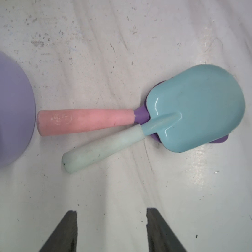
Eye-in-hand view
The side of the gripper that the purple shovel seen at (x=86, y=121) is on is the left.
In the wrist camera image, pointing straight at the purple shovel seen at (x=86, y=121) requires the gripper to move up.
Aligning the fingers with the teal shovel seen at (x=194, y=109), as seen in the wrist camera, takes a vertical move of 35 millimetres up.
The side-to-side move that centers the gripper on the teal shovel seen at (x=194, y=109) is 88 millimetres to the right.
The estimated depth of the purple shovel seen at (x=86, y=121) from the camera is 153 millimetres.
